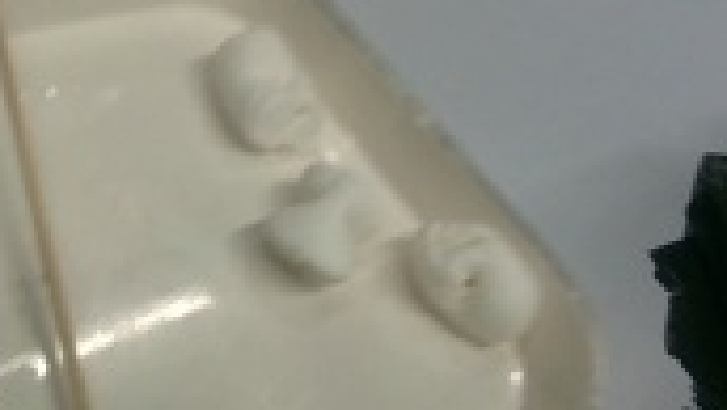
(1) Is point (471, 243) more remote from the camera than the thin wooden skewer at pixel (57, 289)? Write 1 for yes and 0 for no.
Solution: 1
(2) Is point (188, 251) more remote from the camera than point (513, 150)? Write 1 for yes and 0 for no.
Solution: 0
(3) Is point (23, 403) more remote from the camera than point (450, 247)? Write 1 for yes and 0 for no.
Solution: 0
(4) How far off is point (200, 357) from whoever took this picture (cm)? Round it.
Solution: Around 18cm.
(5) Find the depth of point (336, 251). [cm] Round it.
Solution: Estimated at 20cm.
(6) How far apart, point to point, are the thin wooden skewer at pixel (57, 289) and point (471, 243) (cm)? Round it.
Solution: Approximately 9cm.
